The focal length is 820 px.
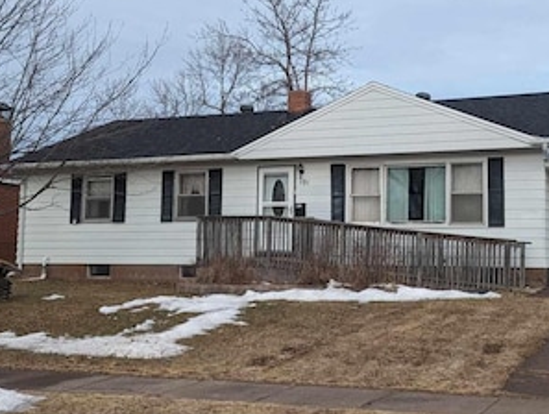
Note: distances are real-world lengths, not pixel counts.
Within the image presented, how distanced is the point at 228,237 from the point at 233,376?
6.28 metres

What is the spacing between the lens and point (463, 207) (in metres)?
16.5

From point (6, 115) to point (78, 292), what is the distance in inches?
147

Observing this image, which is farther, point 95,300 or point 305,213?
point 305,213

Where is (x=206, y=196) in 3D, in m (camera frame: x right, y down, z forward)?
(-1.55, -0.25, 19.46)

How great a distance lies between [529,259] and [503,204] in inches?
47.7

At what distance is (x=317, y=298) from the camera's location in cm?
1294

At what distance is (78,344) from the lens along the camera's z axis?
34.8 ft

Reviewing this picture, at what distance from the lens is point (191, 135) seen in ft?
68.3

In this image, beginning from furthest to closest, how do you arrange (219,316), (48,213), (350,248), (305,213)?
(48,213)
(305,213)
(350,248)
(219,316)

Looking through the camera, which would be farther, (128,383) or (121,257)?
(121,257)

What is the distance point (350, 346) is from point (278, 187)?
939cm

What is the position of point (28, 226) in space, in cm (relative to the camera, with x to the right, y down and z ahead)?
(-605, 46, 2152)

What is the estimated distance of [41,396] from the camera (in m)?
7.86

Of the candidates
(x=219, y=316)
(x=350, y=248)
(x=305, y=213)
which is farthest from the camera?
(x=305, y=213)

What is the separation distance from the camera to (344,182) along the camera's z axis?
1767cm

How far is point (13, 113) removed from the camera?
14431 millimetres

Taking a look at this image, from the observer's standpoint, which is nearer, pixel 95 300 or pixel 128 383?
pixel 128 383

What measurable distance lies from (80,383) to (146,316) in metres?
3.58

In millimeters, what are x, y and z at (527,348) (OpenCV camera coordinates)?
(2857, 1606, 9031)

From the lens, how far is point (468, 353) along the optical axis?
29.2 feet

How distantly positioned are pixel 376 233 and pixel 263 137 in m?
4.91

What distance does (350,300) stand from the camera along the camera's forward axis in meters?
12.8
